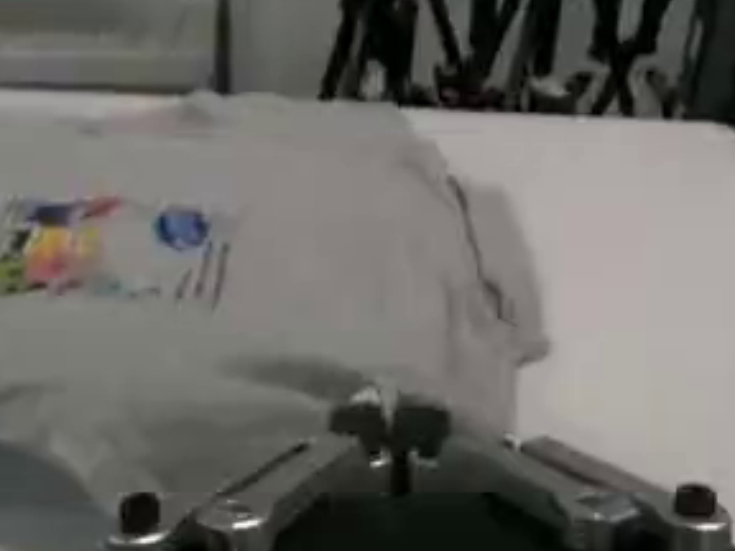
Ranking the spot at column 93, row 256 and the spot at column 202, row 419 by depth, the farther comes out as the spot at column 93, row 256.
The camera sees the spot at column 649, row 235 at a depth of 57.3 centimeters.
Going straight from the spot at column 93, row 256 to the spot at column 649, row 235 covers 36.1 centimeters.
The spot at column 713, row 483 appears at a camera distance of 36.2 centimeters.
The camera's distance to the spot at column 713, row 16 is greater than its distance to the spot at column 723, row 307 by 81.4 centimeters.
